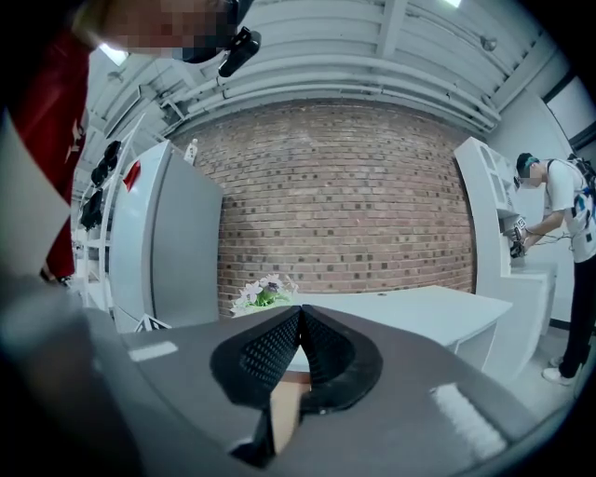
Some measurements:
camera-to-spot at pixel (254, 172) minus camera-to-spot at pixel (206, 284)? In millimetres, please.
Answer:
257
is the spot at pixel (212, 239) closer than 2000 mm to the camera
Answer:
Yes
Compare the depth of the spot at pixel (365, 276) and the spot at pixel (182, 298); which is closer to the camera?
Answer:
spot at pixel (182, 298)
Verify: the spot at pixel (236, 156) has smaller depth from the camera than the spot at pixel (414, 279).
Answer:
No
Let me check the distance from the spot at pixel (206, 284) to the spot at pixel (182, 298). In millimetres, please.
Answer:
198
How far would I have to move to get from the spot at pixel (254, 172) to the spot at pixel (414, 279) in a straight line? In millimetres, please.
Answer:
1434
